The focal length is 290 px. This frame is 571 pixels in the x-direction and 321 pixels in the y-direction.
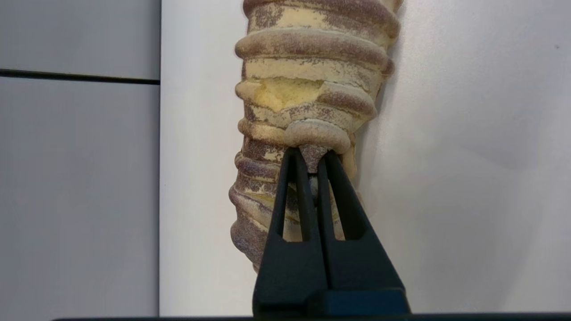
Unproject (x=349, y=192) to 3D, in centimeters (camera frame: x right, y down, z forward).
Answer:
(1.9, 0.9, 9.1)

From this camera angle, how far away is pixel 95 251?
0.590 ft

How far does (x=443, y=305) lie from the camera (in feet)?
0.468

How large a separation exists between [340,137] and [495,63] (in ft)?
0.236

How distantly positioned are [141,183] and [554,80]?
228 millimetres

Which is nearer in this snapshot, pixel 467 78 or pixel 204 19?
pixel 467 78

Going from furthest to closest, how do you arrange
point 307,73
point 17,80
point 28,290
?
point 28,290 → point 17,80 → point 307,73

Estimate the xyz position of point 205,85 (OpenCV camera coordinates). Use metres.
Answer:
(-0.052, -0.049, 0.177)

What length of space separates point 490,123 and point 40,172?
0.213 metres

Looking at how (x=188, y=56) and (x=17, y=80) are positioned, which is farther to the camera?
(x=188, y=56)

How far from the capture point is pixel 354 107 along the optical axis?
10.7 cm

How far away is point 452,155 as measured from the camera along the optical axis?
12.8 centimetres

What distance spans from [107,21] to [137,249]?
0.151 metres

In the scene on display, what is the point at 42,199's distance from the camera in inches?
5.81

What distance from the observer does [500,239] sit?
12.6 centimetres

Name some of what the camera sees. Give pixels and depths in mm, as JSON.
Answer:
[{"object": "long bread", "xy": [308, 89], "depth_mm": 108}]

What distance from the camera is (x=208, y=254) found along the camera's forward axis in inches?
8.06

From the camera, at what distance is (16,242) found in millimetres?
142
